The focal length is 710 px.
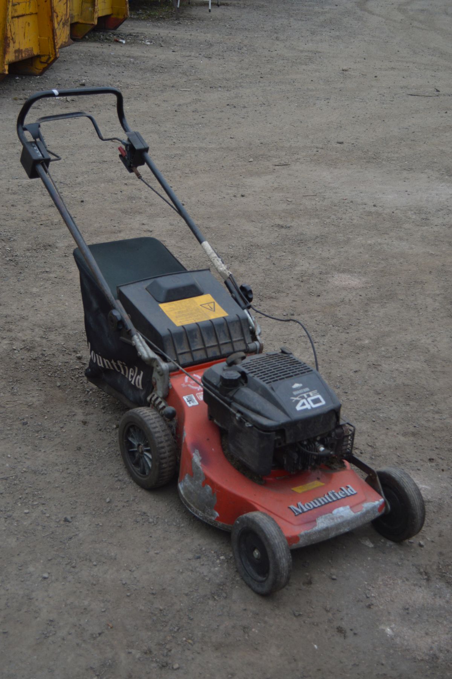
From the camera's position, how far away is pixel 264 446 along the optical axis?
2771 mm

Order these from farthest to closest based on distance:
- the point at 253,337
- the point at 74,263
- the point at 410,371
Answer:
the point at 74,263, the point at 410,371, the point at 253,337

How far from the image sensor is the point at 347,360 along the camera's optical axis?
456 cm

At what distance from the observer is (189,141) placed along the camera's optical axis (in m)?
8.27

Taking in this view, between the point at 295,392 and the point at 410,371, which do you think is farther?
the point at 410,371

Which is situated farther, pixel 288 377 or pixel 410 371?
pixel 410 371

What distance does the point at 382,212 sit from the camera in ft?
22.2

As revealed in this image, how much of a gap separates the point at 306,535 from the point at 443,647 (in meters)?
0.66

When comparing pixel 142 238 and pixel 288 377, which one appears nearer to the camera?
pixel 288 377

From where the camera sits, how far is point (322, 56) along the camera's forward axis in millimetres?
12648

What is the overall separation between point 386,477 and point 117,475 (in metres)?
1.32

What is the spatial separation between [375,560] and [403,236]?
390cm

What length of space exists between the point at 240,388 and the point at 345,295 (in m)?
2.65

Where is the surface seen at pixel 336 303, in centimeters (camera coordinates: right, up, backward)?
(82, 27, -525)

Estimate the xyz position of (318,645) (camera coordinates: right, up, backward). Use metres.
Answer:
(0.35, -1.16, -2.67)

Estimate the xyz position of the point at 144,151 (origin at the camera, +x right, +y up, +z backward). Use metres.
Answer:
(-0.47, 1.07, -4.04)

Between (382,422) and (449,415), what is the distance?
43 cm

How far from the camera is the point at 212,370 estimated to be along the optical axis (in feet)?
10.1

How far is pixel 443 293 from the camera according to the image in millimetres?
5414

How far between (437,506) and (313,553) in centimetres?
74

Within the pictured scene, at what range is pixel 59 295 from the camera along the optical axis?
5148 mm

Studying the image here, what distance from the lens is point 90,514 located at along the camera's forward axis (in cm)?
326

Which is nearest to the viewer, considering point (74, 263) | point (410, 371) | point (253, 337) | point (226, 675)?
point (226, 675)
